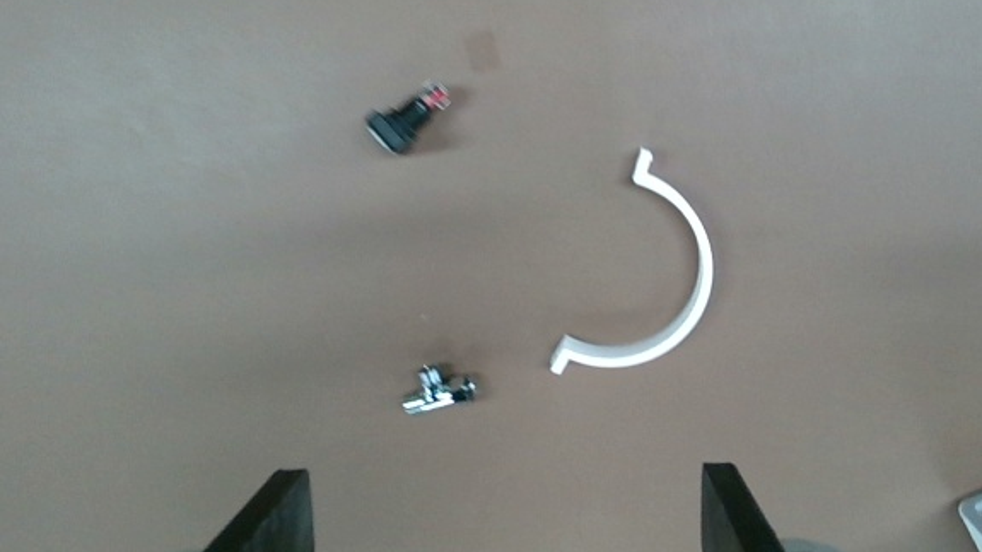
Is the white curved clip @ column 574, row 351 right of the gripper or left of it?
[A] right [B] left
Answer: [A]
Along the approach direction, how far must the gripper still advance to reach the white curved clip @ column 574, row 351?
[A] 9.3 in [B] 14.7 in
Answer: [B]
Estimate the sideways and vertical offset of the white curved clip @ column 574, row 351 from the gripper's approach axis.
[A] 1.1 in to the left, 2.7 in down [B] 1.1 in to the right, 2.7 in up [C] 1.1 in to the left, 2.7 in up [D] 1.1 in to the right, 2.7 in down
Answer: [D]
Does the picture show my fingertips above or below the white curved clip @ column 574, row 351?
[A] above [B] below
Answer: [B]
